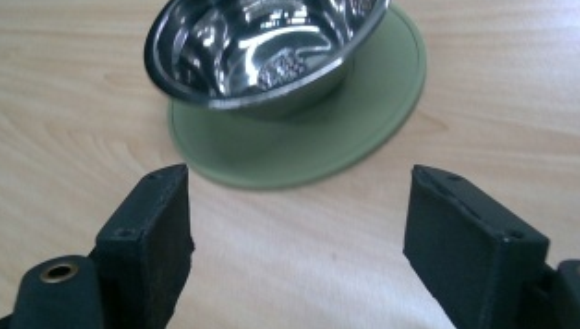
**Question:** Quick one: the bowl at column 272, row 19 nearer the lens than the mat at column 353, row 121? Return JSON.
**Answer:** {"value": false}

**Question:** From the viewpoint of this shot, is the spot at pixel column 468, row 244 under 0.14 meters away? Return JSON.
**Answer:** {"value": true}

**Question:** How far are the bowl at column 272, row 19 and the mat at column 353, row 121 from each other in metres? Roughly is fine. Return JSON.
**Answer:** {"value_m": 0.10}

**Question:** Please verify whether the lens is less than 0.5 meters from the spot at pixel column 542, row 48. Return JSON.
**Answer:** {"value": true}

